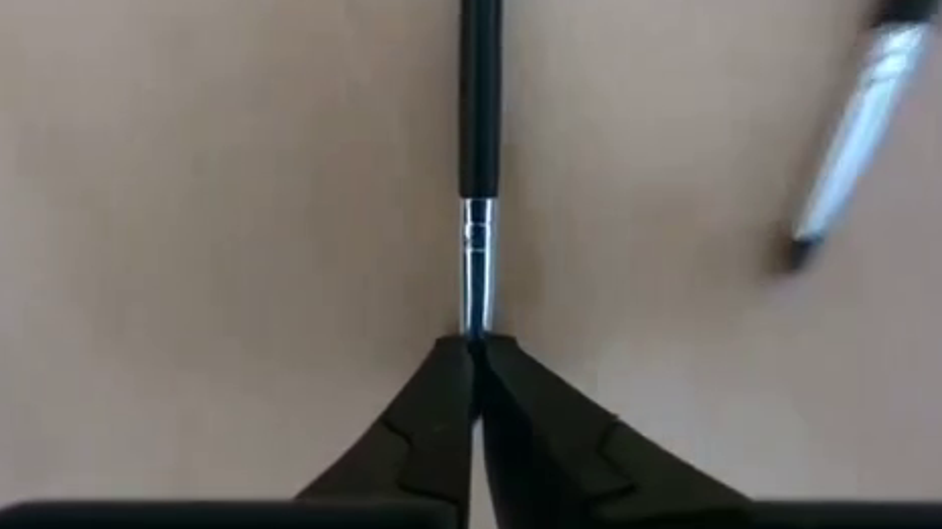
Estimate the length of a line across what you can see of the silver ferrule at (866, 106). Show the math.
Actual size ≈ 3.3 cm
Edge pixels: (800, 238), (908, 23)
Size in pixels = sqrt((908 - 800)^2 + (238 - 23)^2) = 241 px
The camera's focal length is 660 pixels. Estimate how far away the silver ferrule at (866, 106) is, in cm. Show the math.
Distance from the camera = focal length * actual size / size in pixels = 660 * 3.3 / 241 = 9.0 cm
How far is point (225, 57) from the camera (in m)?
0.103
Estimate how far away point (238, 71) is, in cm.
10.4
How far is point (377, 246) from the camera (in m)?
0.110
